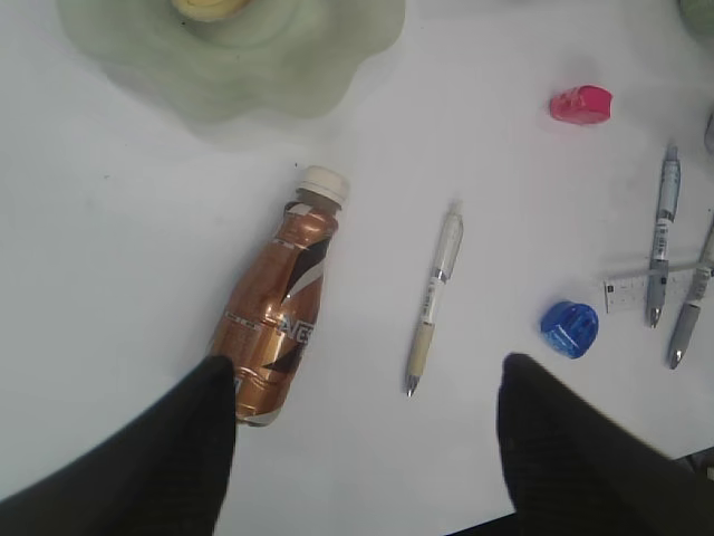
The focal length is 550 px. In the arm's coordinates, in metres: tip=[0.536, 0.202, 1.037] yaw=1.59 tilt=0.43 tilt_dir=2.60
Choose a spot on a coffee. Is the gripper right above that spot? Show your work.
Coffee: at (280, 318)
Spot straight below the gripper: (277, 300)
Gap right in the picture ≈ 0.002 m
Gap up in the picture ≈ -0.010 m
Picture right, in the arm's axes = (cos(yaw), sin(yaw)) = (cos(1.59), sin(1.59)) = (-0.019, 1.000)
Picture up, in the arm's axes = (-sin(yaw), cos(yaw)) = (-1.000, -0.019)
Move = gap right × picture right + gap up × picture up = 0.002 × (-0.019, 1.000) + (-0.010) × (-1.000, -0.019) = (0.010, 0.002) m
New position = tip + move = (0.536, 0.202) + (0.010, 0.002) = (0.546, 0.204) m
Distance to move = √(0.010² + 0.002²) = 0.010 m
Lined up (within 0.02 m)? 0.010 < 0.02, so yes
